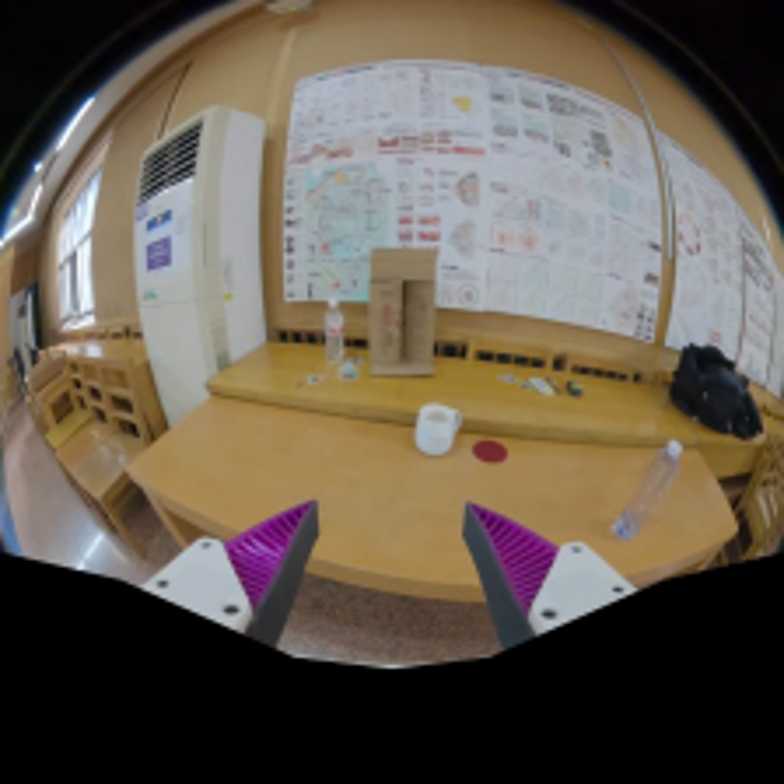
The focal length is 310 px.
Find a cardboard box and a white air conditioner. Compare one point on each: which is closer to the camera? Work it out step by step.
Cardboard box: at (400, 313), depth ≈ 98.8 cm
White air conditioner: at (201, 190), depth ≈ 70.2 cm
Compare the depths: 70.2 < 98.8
Closer: white air conditioner
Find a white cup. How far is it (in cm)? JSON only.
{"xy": [435, 425], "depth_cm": 66.9}
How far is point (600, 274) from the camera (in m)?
0.94
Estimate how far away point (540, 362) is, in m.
1.17
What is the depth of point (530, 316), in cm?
108.8
